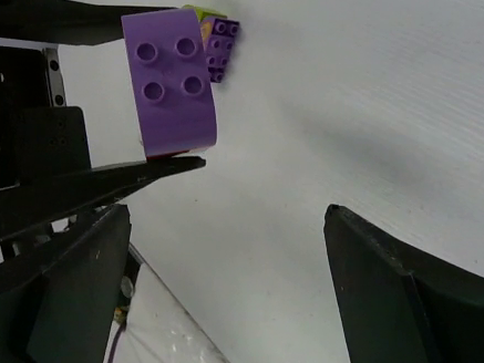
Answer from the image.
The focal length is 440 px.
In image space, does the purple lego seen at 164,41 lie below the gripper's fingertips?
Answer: no
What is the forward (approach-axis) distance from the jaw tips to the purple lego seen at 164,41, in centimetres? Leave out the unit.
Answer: 6.9
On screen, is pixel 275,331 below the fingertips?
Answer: yes
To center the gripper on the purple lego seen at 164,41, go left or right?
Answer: left
